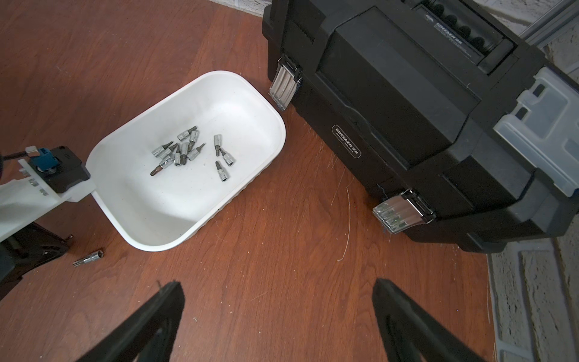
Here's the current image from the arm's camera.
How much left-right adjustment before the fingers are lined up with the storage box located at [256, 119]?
That's 4.4 cm left.

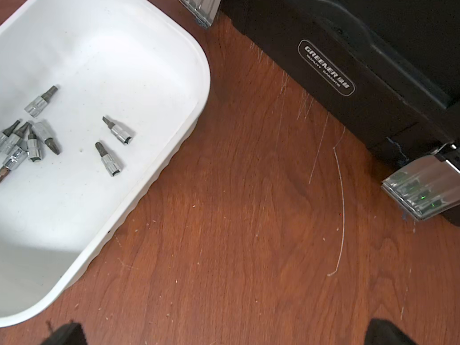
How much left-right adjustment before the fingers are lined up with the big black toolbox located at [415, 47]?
That's 11.2 cm right.

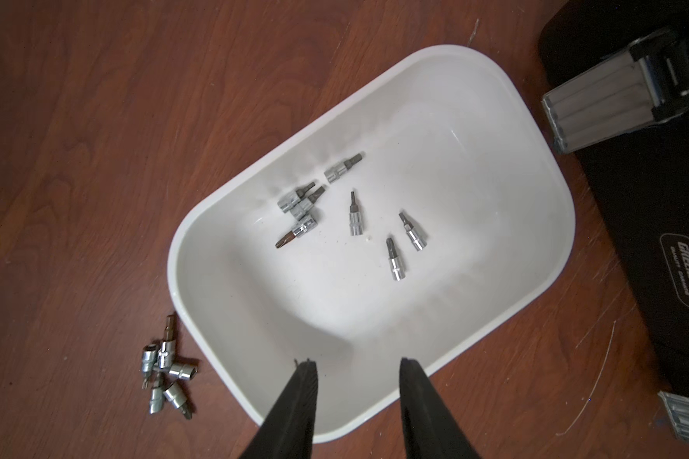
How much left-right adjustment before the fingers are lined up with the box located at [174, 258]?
That's 11.6 cm left.

